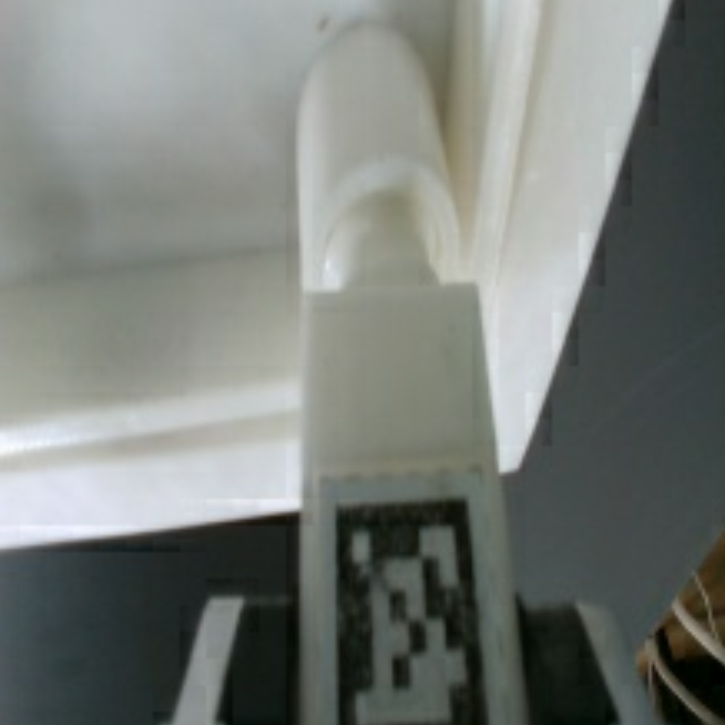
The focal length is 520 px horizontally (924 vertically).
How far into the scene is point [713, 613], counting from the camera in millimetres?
2151 millimetres
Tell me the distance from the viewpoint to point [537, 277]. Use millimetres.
117 millimetres
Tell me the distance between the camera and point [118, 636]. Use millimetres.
237 millimetres
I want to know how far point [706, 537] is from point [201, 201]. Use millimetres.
262 millimetres
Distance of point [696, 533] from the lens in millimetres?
259 millimetres
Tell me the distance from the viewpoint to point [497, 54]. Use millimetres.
95 millimetres
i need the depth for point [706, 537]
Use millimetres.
263 millimetres
